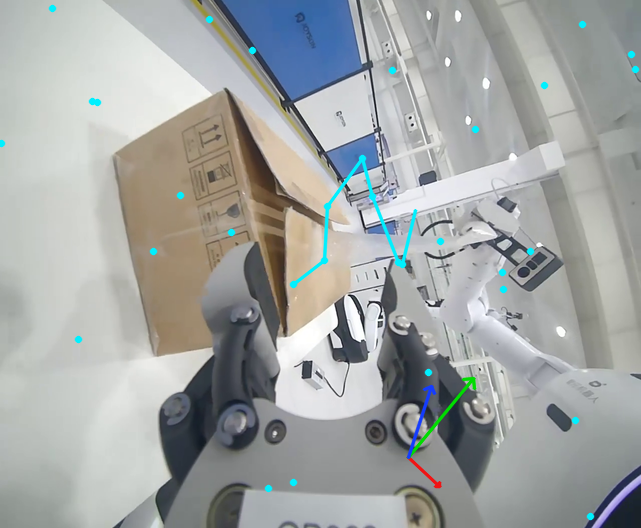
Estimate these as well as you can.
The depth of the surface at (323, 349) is 226 cm.
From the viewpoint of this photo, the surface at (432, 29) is 587 cm away.
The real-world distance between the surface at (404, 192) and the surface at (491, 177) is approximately 214 cm.
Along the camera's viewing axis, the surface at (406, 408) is 6 cm out.
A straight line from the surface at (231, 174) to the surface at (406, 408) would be 22 cm long.
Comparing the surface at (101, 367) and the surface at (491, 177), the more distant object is the surface at (491, 177).
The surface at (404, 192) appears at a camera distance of 681 cm.
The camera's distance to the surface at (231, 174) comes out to 22 cm.
